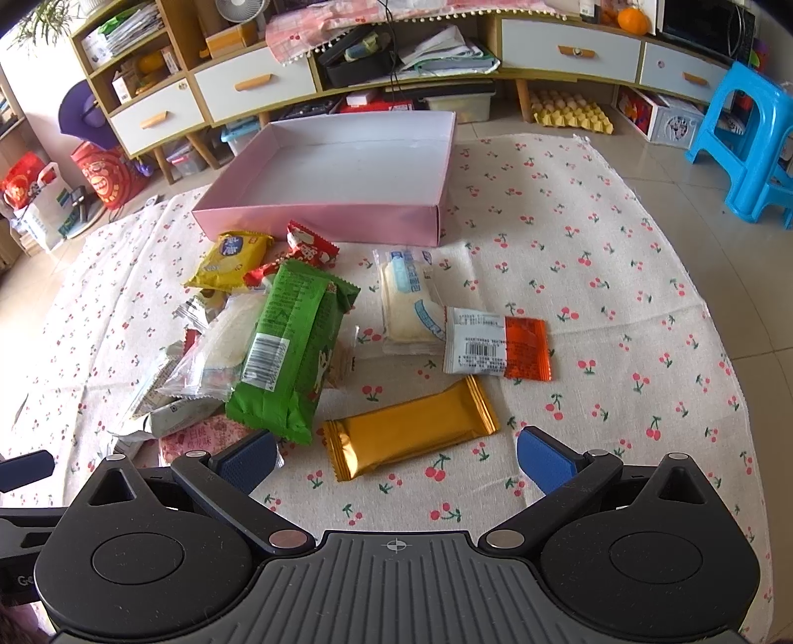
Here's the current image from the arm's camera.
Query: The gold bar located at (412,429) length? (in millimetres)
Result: Measured end to end, the gold bar located at (412,429) is approximately 105 mm.
